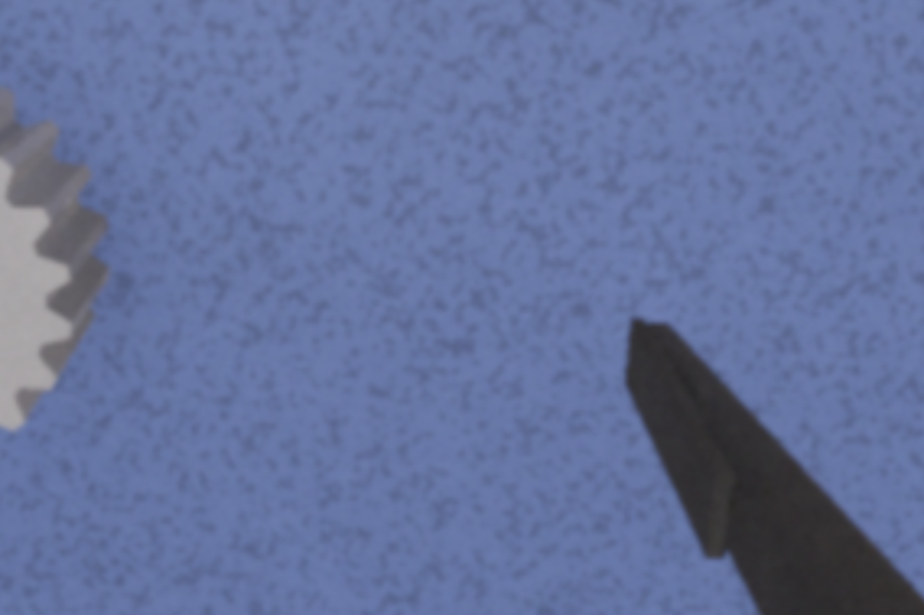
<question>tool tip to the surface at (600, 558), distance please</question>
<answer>Roughly 90 mm.</answer>
